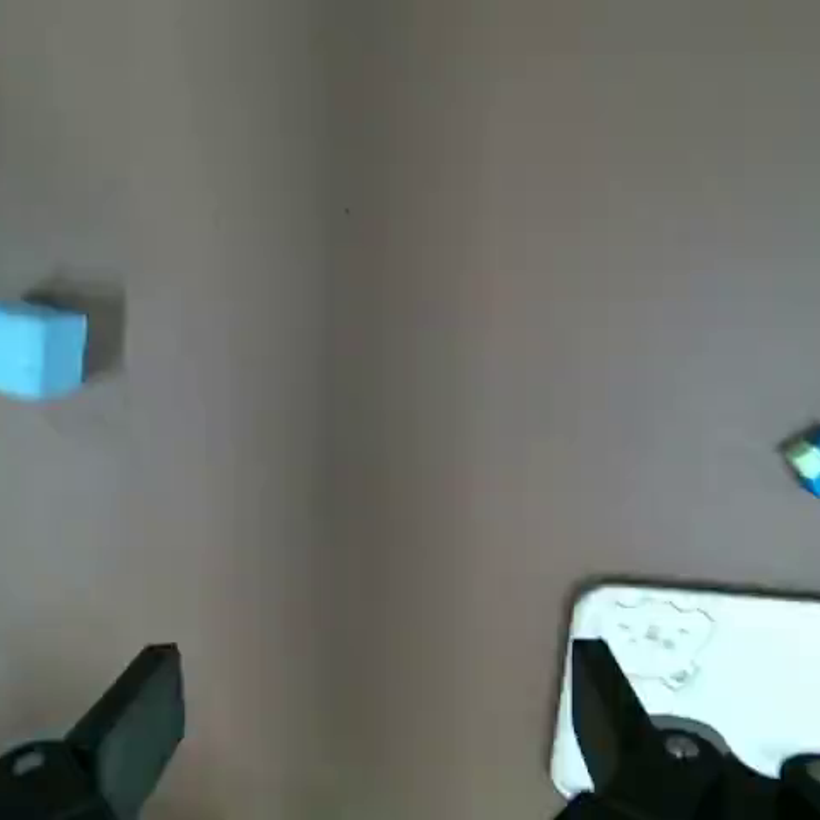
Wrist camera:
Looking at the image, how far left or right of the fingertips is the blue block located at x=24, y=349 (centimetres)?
Estimate: 27.3 centimetres left.
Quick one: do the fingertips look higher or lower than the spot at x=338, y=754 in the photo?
In the photo, the fingertips appear higher than the spot at x=338, y=754.
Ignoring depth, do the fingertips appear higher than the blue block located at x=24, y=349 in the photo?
No.
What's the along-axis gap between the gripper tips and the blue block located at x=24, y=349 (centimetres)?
Roughly 32.0 centimetres.
